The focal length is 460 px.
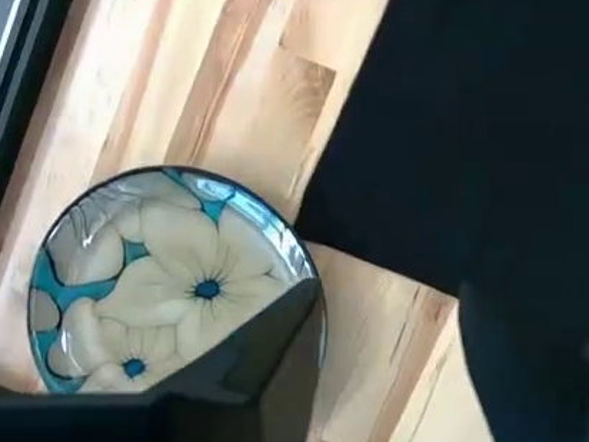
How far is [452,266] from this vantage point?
313 millimetres

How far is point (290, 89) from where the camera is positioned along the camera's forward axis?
1.068 ft

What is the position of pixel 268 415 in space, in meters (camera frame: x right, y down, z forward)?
(-0.003, 0.026, 0.063)

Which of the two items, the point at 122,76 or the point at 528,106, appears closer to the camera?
the point at 528,106

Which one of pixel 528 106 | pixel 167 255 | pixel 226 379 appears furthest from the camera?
pixel 167 255

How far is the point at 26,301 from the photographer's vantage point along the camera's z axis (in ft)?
1.15

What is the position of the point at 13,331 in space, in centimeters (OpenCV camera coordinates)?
(-21.4, 8.5, 38.2)

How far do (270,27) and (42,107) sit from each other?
0.593 ft

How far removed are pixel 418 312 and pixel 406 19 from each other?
7.97 inches

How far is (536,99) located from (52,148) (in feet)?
1.15

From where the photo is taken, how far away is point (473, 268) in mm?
310

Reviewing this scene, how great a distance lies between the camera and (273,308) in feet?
0.29

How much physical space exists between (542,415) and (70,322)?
1.161 ft

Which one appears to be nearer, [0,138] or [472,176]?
[472,176]

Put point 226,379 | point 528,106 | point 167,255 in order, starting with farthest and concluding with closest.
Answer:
1. point 167,255
2. point 528,106
3. point 226,379

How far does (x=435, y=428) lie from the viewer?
32.4 cm

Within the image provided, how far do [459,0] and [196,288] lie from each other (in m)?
0.27

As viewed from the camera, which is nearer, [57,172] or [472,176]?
[472,176]

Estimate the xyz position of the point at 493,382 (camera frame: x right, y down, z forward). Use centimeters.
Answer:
(3.7, 3.0, 8.2)

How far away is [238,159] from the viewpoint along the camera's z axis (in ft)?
1.10

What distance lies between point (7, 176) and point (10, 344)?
0.13 meters

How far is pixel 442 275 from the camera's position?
0.32m

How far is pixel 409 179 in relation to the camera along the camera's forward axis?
314 mm
